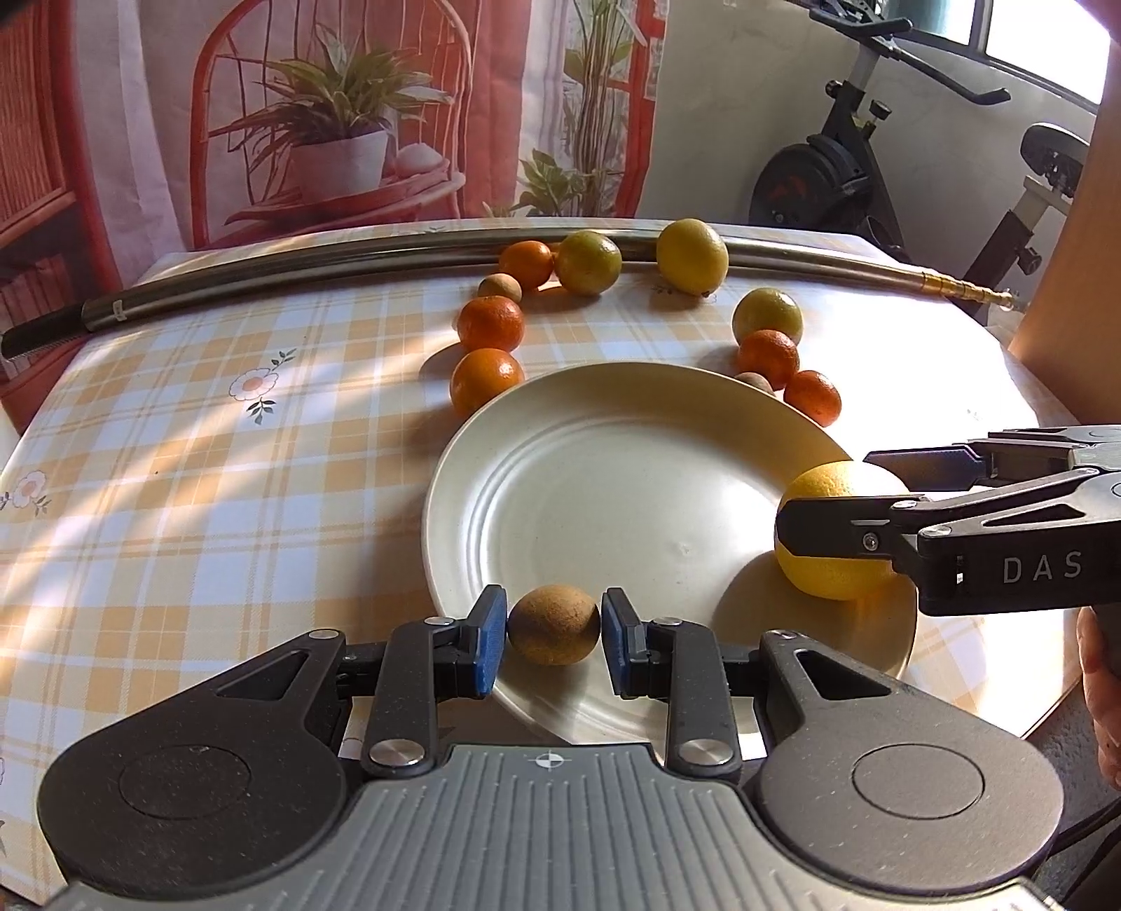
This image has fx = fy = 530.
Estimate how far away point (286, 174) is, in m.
0.510
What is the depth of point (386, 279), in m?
0.361
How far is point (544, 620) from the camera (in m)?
0.139
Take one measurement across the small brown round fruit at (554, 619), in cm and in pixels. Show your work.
True size: about 2.4 cm
Edges: (552, 666), (556, 583)
Size in the image = sqrt((556 - 552)^2 + (666 - 583)^2) = 83 px
